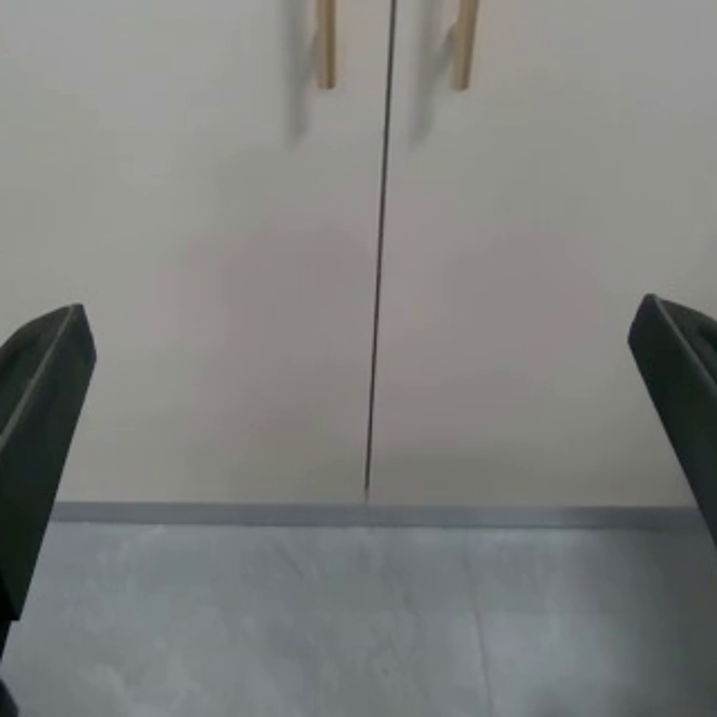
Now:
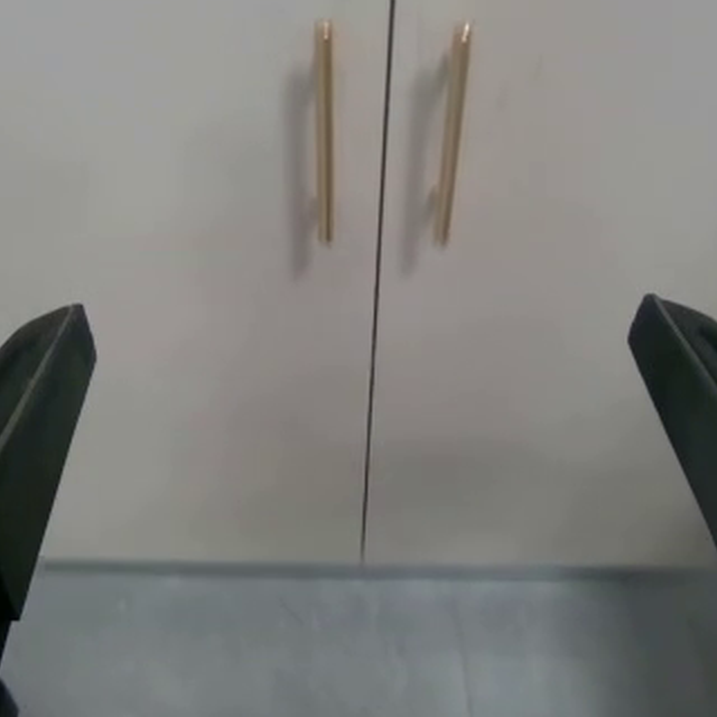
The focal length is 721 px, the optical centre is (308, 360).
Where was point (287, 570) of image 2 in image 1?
[286, 521]
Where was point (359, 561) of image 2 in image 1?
[363, 500]
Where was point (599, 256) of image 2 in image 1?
[638, 119]
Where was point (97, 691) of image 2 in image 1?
[78, 648]
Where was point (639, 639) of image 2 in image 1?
[668, 593]
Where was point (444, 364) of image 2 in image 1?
[460, 259]
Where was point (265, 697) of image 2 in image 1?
[261, 655]
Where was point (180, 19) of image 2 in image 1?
out of view
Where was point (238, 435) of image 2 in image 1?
[230, 350]
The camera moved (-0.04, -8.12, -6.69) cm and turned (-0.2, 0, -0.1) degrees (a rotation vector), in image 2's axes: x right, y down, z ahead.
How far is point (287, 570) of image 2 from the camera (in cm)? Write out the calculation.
Match in image 1: (286, 521)
Lens distortion: small
Without the rotation = (286, 521) rotated by (0.2, 0, 0.1) degrees = (286, 518)
Disparity in y = 518 - 570 = -52 px
Pixels from centre = 518 - 360 = 158 px
Depth = (focal length * move down - pixels from centre * move ahead) / disparity = (721 * (-8.12) - 158 * (-6.69)) / (-52) = (-5854.52 - (-1057.02)) / (-52) = -4797.5 / (-52) = 92.3 cm
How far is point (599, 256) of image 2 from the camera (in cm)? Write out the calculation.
Match in image 1: (638, 119)
Lens distortion: small
Without the rotation = (638, 119) rotated by (0.2, 0, 0.1) degrees = (639, 117)
Disparity in y = 117 - 256 = -139 px
Pixels from centre = 117 - 360 = -243 px
Depth = (focal length * move down - pixels from centre * move ahead) / disparity = (721 * (-8.12) - (-243) * (-6.69)) / (-139) = (-5854.52 - 1625.67) / (-139) = -7480.19 / (-139) = 53.8 cm
